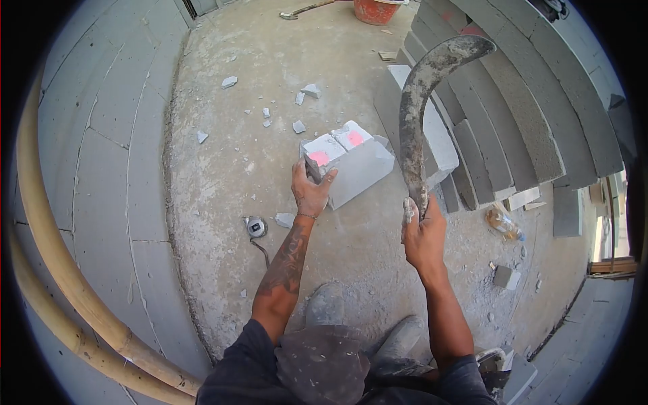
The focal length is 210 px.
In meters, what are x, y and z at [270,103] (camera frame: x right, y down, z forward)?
(-0.194, -0.366, 0.641)

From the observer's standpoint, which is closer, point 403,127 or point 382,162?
point 403,127

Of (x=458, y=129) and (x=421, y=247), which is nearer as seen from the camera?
(x=421, y=247)

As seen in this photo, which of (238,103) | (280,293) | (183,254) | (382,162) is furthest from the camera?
(238,103)

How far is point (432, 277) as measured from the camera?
0.873ft

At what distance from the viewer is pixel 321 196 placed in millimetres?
422

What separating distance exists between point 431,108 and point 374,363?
70.2cm

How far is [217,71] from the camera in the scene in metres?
0.656

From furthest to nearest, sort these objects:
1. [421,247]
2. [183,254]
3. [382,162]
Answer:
[183,254], [382,162], [421,247]

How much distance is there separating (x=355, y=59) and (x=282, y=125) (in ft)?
1.346

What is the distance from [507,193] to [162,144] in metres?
1.123

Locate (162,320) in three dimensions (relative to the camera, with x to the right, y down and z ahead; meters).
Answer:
(-0.480, 0.329, 0.397)

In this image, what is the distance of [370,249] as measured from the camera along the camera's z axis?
58.0cm

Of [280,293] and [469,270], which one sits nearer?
[280,293]

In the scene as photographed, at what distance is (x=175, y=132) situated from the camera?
0.625 meters

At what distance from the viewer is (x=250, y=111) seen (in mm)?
638

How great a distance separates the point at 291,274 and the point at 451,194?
54.9cm

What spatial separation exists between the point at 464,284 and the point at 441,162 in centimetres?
44.4

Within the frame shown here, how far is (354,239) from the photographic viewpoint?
0.584m

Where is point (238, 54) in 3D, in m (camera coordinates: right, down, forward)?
(-0.385, -0.681, 0.665)

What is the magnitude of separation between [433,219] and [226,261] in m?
0.574

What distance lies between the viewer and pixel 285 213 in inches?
22.95

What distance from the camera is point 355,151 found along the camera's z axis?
0.411 meters
